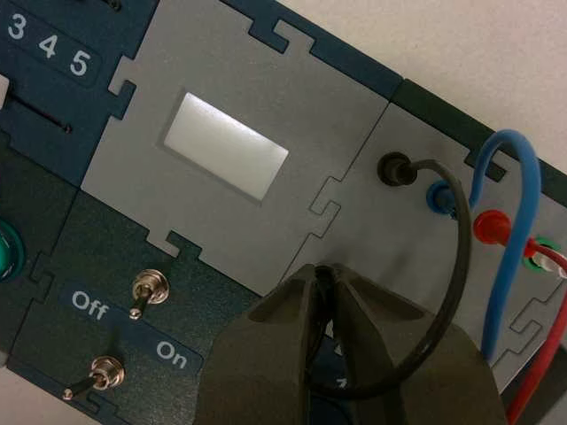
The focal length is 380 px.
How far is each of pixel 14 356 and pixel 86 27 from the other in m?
0.164

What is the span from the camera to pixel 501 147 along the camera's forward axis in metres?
0.140

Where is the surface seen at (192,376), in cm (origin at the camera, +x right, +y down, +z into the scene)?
(-4.3, 7.9, 18.3)

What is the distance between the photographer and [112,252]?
176mm

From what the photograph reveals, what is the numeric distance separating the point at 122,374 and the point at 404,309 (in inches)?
6.09

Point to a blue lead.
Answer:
[528,183]

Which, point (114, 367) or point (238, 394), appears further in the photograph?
point (114, 367)

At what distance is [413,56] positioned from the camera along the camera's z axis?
217 mm

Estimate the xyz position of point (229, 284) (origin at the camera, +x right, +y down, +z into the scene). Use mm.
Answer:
(-24, 32, 170)

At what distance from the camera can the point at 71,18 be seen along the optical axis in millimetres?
157

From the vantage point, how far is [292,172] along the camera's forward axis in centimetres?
15.6

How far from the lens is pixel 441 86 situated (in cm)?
21.7

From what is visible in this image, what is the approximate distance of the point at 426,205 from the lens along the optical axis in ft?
0.491

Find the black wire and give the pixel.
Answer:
(462, 253)

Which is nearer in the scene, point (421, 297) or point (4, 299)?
point (421, 297)

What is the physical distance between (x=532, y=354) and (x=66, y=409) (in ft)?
1.106

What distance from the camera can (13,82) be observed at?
166 mm

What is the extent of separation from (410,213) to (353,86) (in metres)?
0.056

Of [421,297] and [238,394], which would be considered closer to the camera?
[238,394]
